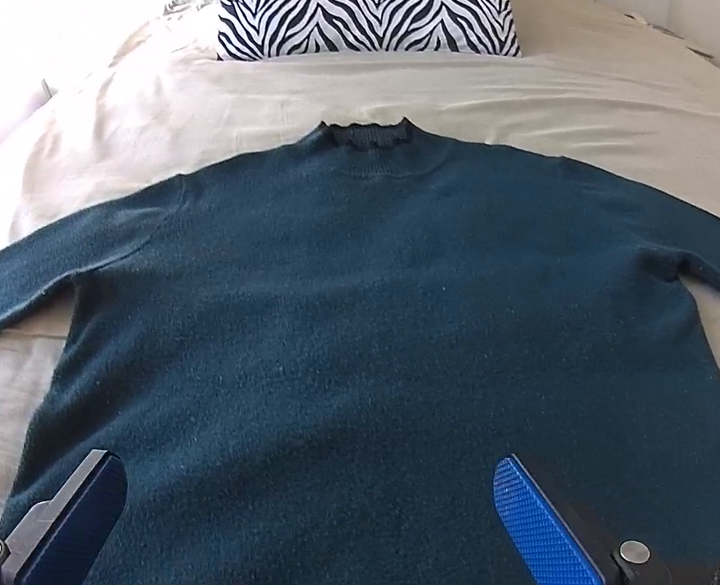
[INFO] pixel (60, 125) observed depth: 69 cm
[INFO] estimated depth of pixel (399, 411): 27 cm
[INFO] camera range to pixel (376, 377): 29 cm
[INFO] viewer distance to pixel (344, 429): 26 cm
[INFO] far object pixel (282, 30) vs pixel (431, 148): Pixel (282, 30)
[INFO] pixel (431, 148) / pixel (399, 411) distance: 31 cm
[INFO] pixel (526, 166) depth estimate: 45 cm
